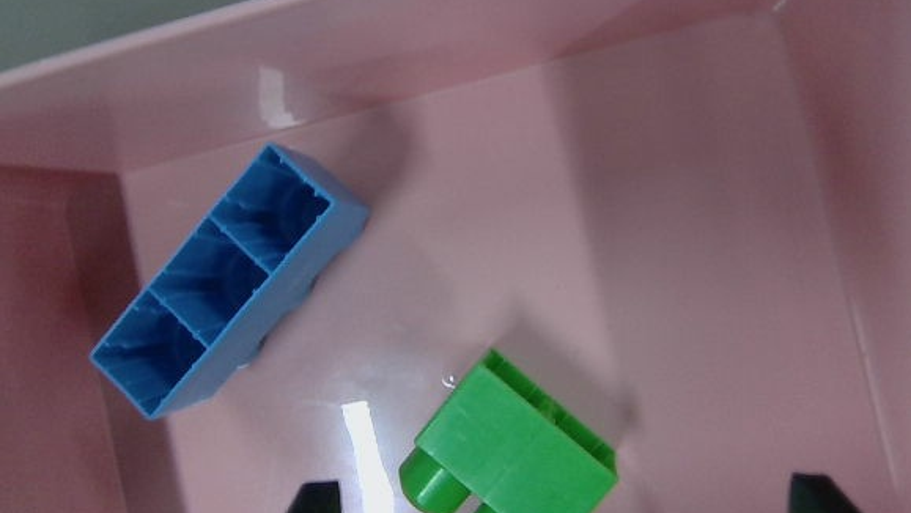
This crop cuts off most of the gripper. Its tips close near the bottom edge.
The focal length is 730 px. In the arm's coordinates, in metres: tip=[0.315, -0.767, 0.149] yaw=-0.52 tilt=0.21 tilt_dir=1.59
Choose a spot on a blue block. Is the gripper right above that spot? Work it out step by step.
Blue block: at (230, 279)
Spot straight below the gripper: (575, 403)
Error right in the image ≈ -0.131 m
Error up in the image ≈ 0.051 m
Image right, in the arm's axes = (cos(yaw), sin(yaw)) = (cos(-0.52), sin(-0.52)) = (0.868, -0.497)
Image up, in the arm's axes = (-sin(yaw), cos(yaw)) = (0.497, 0.868)
Move = error right × image right + error up × image up = -0.131 × (0.868, -0.497) + 0.051 × (0.497, 0.868) = (-0.088, 0.109) m
New position = tip + move = (0.315, -0.767) + (-0.088, 0.109) = (0.227, -0.658) m
Length of the move = √((-0.088)² + 0.109²) = 0.140 m
Lined up (within 0.02 m)? 0.140 ≥ 0.02, so no
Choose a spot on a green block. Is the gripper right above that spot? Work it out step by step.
Green block: at (515, 465)
Spot straight below the gripper: (575, 403)
Error right in the image ≈ -0.021 m
Error up in the image ≈ -0.016 m
Image right, in the arm's axes = (cos(yaw), sin(yaw)) = (cos(-0.52), sin(-0.52)) = (0.868, -0.497)
Image up, in the arm's axes = (-sin(yaw), cos(yaw)) = (0.497, 0.868)
Move = error right × image right + error up × image up = -0.021 × (0.868, -0.497) + (-0.016) × (0.497, 0.868) = (-0.026, -0.003) m
New position = tip + move = (0.315, -0.767) + (-0.026, -0.003) = (0.289, -0.770) m
Length of the move = √((-0.026)² + (-0.003)²) = 0.026 m
Lined up (within 0.02 m)? 0.026 ≥ 0.02, so no
